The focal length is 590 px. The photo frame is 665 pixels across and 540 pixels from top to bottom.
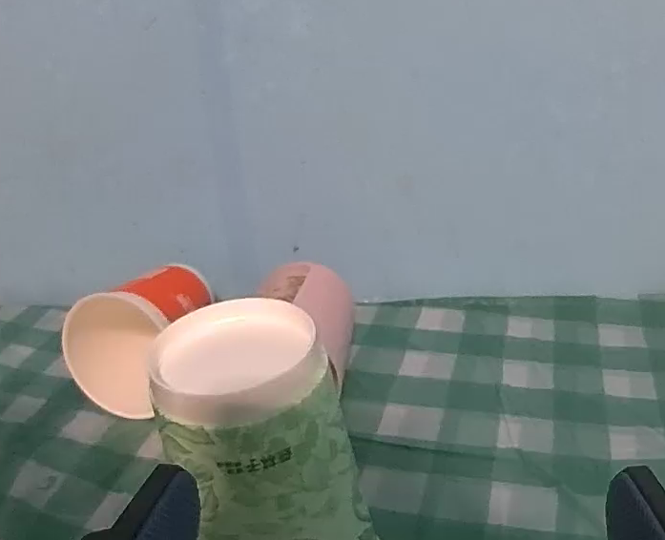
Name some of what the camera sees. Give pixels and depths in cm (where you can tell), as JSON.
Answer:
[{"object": "pink plastic mug", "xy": [314, 302]}, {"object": "orange paper cup", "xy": [133, 339], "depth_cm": 40.8}, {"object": "green patterned paper cup", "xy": [275, 492], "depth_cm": 18.1}]

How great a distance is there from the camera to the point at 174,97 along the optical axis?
439 millimetres

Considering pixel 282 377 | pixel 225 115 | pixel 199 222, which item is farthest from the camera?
pixel 199 222

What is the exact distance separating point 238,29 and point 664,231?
13.90 inches

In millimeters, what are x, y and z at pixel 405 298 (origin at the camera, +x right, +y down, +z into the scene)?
(59, 23, 475)

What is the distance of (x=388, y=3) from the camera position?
14.79 inches

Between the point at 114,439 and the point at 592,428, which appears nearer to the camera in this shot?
the point at 592,428

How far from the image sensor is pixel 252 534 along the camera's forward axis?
186mm

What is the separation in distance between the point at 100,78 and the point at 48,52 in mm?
61

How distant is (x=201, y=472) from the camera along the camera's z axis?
0.178m

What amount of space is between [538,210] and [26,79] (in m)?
0.446

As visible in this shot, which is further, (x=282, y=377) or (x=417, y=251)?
(x=417, y=251)

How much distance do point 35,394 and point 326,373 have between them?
0.319 metres

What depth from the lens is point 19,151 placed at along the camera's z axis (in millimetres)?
489

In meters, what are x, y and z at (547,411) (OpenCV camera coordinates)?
(0.129, 0.085, 0.332)

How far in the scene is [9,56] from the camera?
449mm

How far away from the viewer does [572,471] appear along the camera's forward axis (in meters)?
0.284

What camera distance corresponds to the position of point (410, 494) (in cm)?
28.8
